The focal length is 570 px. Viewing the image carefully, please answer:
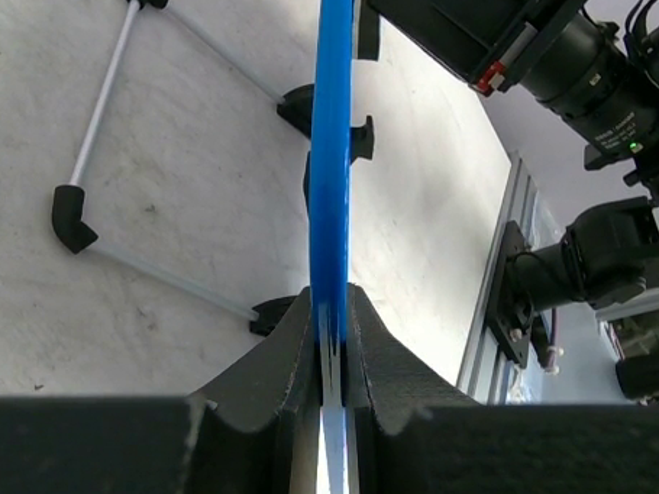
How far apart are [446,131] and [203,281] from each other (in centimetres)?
41.4

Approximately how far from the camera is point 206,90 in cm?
30.3

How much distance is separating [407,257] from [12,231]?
0.969ft

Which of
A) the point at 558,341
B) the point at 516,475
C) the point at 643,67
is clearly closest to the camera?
the point at 516,475

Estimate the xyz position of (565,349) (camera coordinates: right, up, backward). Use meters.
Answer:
(0.286, -0.125, -0.685)

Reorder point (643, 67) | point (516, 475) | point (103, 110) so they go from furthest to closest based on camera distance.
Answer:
point (643, 67)
point (103, 110)
point (516, 475)

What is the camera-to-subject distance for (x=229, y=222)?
0.28 metres

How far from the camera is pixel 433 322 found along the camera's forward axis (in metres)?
0.44

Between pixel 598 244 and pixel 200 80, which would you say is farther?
pixel 598 244

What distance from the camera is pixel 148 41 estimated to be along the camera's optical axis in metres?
0.28

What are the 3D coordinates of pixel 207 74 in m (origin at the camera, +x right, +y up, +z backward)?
(-0.066, 0.094, -0.309)

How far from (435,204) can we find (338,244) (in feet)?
1.38

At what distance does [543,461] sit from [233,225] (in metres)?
0.26

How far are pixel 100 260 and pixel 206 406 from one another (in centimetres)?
19.8

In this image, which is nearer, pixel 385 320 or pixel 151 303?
pixel 151 303

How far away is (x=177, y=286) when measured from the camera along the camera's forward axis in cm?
24.4

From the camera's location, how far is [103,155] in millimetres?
236

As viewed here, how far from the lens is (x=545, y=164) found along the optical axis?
0.84 m

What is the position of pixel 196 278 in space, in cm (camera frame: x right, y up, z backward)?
(-6.0, -1.4, -25.6)

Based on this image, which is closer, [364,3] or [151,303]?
[151,303]

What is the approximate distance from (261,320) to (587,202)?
2.356 ft

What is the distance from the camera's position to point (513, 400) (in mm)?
512

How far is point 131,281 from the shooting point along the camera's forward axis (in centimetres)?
22.7
